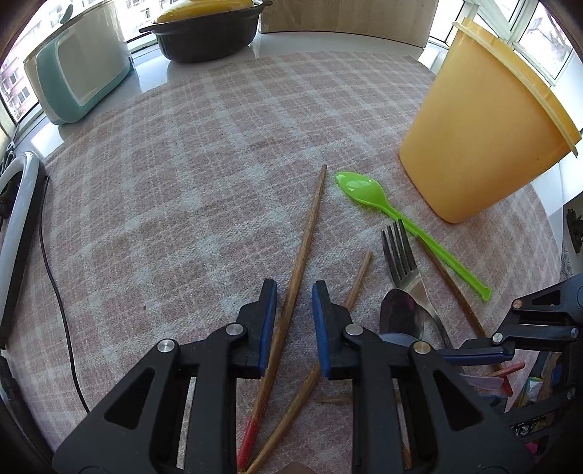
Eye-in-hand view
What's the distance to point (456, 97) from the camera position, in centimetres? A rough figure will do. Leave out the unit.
9
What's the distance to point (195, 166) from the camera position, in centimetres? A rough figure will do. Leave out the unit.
15
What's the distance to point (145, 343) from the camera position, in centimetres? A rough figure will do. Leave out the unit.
10
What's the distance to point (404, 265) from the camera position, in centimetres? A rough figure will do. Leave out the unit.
14
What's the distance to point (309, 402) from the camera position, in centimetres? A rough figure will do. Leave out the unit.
10
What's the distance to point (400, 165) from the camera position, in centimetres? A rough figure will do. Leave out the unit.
18
